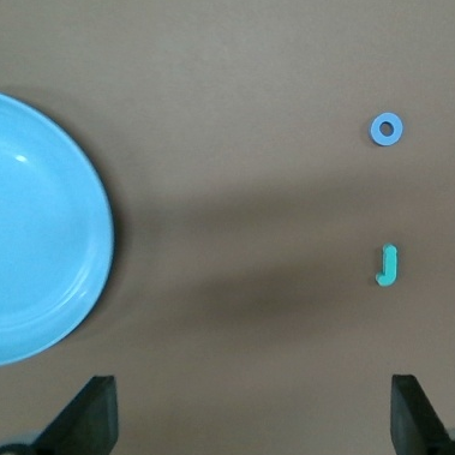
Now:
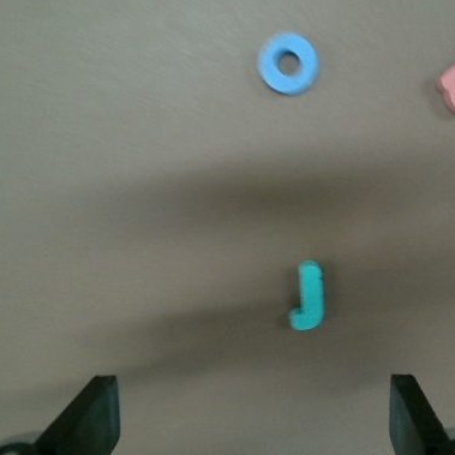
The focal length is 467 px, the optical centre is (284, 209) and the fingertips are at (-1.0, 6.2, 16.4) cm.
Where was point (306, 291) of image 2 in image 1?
[386, 261]
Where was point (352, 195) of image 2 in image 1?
[416, 205]
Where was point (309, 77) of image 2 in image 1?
[396, 136]
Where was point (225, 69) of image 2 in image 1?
[348, 129]
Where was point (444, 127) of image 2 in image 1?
out of view
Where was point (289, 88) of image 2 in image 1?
[385, 142]
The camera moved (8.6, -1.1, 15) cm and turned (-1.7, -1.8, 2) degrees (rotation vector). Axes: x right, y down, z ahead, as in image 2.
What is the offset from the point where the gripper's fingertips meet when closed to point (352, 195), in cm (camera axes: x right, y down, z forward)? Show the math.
Match in image 1: (416, 205)
Lens distortion: small
Corrected for the turn = (416, 205) rotated by (1.7, 1.8, -2) degrees = (432, 186)
Shift in x = 432 - 352 = 80 px
Pixels from centre = 432 - 284 = 148 px
Depth = (focal length × move right - pixels from centre × move ahead) / shift = (467 × 8.6 - 148 × 15) / 80 = (4016.2 - 2220) / 80 = 1796.2 / 80 = 22.5 cm
Right of the camera = (x - centre x) × depth / focal length = (352 - 284) × 22.5 / 467 = 3.3 cm
Down from the camera = (y - centre y) × depth / focal length = (195 - 209) × 22.5 / 467 = -0.7 cm
From the fingertips = (right, down, depth) - fingertips = (3.3, -0.7, 22.5) - (-1.0, 6.2, 16.4) = (4.3, -6.9, 6.1) cm
Between the fingers? no
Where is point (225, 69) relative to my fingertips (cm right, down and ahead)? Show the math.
Match in image 1: (348, 129)
Lens distortion: small
Corrected for the turn = (348, 129) rotated by (1.7, 1.8, -2) degrees = (360, 112)
Shift in x = 360 - 225 = 135 px
Pixels from centre = 360 - 284 = 76 px
Depth = (focal length × move right - pixels from centre × move ahead) / shift = (467 × 8.6 - 76 × 15) / 135 = (4016.2 - 1140) / 135 = 2876.2 / 135 = 21.3 cm
Right of the camera = (x - centre x) × depth / focal length = (225 - 284) × 21.3 / 467 = -2.7 cm
Down from the camera = (y - centre y) × depth / focal length = (69 - 209) × 21.3 / 467 = -6.4 cm
From the fingertips = (right, down, depth) - fingertips = (-2.7, -6.4, 21.3) - (-1.0, 6.2, 16.4) = (-1.7, -12.6, 4.9) cm
Between the fingers? no
